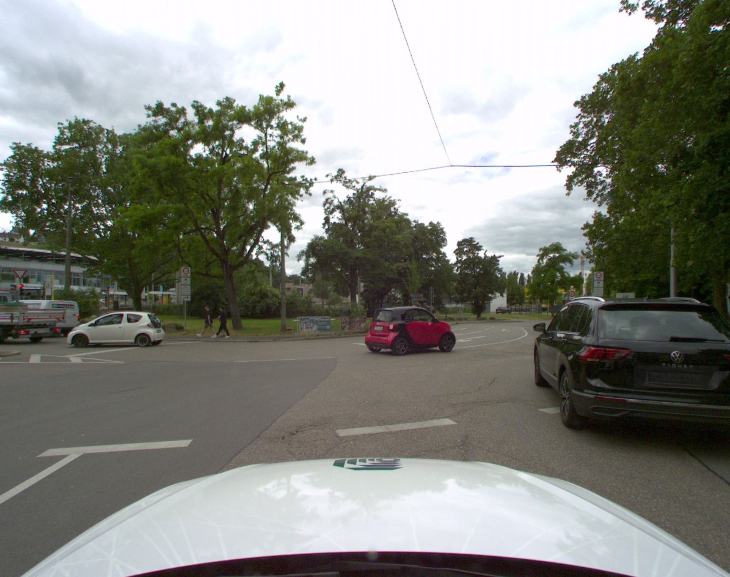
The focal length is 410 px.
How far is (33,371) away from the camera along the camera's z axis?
9784 millimetres

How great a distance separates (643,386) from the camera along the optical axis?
4230 millimetres

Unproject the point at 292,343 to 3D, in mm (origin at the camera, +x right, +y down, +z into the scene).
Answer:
(-3398, 2530, 19107)

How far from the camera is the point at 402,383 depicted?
25.8 ft

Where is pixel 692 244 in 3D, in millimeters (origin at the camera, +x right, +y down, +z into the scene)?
(12068, -1604, 15284)

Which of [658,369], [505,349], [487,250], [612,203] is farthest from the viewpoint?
[487,250]

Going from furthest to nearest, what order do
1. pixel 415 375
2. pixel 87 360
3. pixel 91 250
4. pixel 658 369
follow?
pixel 91 250
pixel 87 360
pixel 415 375
pixel 658 369

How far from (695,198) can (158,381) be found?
1858 centimetres

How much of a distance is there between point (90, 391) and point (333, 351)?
25.5 ft

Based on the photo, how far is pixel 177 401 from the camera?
6.54 meters

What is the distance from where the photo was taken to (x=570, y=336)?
5200 mm

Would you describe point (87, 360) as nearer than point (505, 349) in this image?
Yes

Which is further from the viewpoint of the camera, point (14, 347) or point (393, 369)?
point (14, 347)

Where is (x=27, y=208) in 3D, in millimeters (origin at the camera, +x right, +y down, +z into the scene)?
(-28818, -6730, 35065)

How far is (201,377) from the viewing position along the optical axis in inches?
351

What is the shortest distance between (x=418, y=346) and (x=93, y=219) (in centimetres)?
3529

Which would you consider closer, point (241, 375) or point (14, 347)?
point (241, 375)

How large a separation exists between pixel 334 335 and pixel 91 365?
546 inches

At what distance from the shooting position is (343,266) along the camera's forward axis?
30.0 m

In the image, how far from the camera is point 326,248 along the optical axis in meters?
29.1

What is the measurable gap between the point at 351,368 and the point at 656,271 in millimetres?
32428

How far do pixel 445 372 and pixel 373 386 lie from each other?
2.32 metres

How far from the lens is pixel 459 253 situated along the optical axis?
63.0 meters
